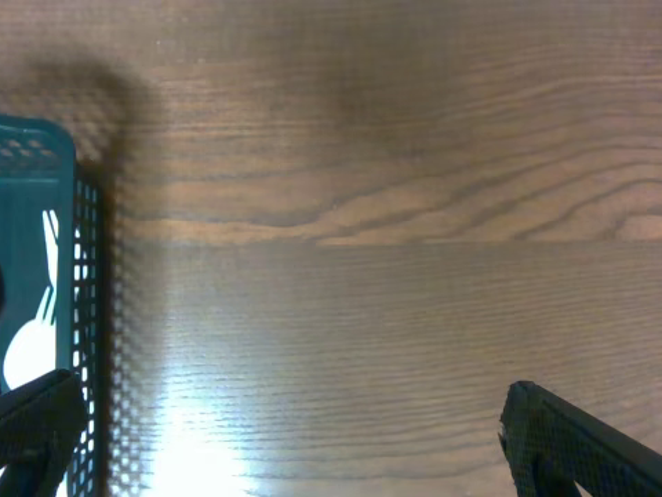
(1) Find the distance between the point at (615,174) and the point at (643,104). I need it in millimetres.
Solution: Roughly 59 millimetres in a straight line.
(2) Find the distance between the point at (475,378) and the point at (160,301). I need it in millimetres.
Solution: Roughly 230 millimetres in a straight line.
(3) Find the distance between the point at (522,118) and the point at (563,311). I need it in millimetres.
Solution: Roughly 146 millimetres in a straight line.
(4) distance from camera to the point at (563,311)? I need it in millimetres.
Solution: I'd estimate 343 millimetres.
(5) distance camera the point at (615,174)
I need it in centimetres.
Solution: It's about 35.4 centimetres away.
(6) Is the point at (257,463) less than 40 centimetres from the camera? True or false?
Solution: True
